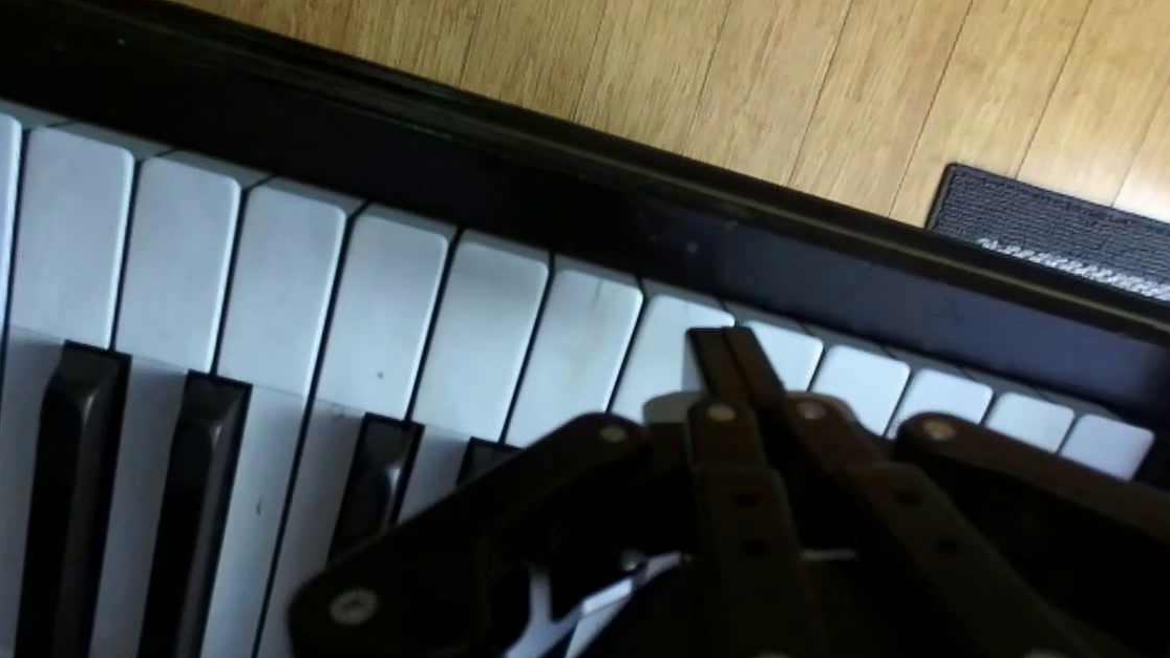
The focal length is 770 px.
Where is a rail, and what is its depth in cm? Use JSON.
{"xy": [570, 198], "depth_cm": 19.2}
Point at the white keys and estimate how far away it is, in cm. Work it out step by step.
Location: (480, 335)
Opposite edges: (424, 370), (512, 393)
Apparent span = √((512 − 424)² + (393 − 370)²) = 91 px
Physical span ≈ 2.2 cm
Depth = focal length × physical span ÷ apparent span = 770 × 2.2 ÷ 91 = 18.6 cm
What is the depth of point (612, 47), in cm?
87.8
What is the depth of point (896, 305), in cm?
20.1
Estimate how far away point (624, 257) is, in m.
0.197
